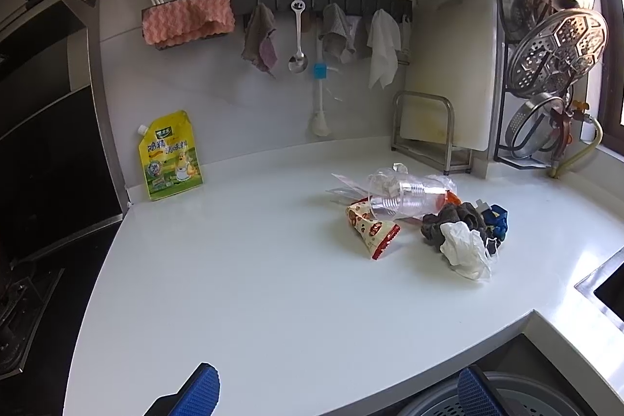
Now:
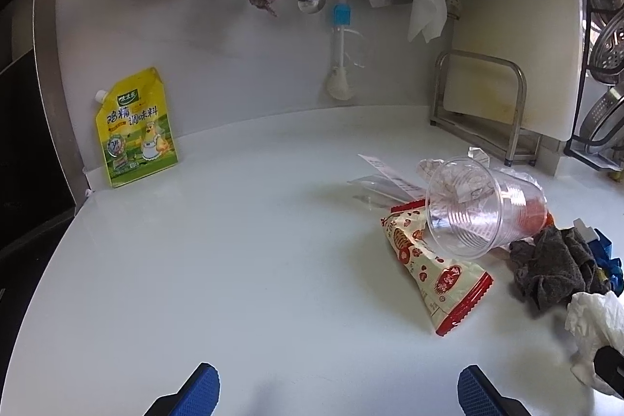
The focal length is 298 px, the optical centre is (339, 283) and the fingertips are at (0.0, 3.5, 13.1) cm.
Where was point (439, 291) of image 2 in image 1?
[371, 235]
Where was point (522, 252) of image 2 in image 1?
[430, 220]
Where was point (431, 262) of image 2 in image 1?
[367, 222]
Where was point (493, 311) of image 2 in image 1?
[409, 250]
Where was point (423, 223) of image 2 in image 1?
[368, 208]
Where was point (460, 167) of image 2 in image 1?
[389, 176]
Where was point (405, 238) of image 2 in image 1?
[355, 214]
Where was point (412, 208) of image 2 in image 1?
[362, 201]
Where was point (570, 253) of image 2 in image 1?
[457, 213]
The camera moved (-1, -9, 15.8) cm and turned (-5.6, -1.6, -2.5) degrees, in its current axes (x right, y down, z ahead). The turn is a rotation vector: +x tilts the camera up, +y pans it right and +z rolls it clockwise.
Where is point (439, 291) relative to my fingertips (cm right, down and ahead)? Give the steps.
Match in image 1: (371, 235)
Lens distortion: small
With the camera's turn undone = (371, 235) rotated by (5.6, 1.6, 2.5) degrees = (383, 206)
Disparity in y = 206 - 291 = -85 px
Pixels from centre = 206 - 283 = -77 px
Depth = (focal length * move down - pixels from centre * move ahead) / disparity = (298 * (-9) - (-77) * 15.8) / (-85) = (-2682 - (-1216.6)) / (-85) = -1465.4 / (-85) = 17.2 cm
Right of the camera: about 6.0 cm
Down from the camera: about 0.5 cm
Offset = (right, down, depth) - fingertips = (6.0, 0.5, 17.2) - (0.0, 3.5, 13.1) = (6.0, -3.0, 4.1) cm
Would closing now pinch that exact spot? no
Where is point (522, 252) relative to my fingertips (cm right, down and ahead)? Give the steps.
Match in image 1: (430, 220)
Lens distortion: too large to triangulate
Estimated depth: about 20.1 cm
Right of the camera: about 14.4 cm
Down from the camera: about -2.4 cm
Offset = (right, down, depth) - fingertips = (14.4, -2.4, 20.1) - (0.0, 3.5, 13.1) = (14.4, -5.9, 7.0) cm
Would closing now pinch that exact spot? no
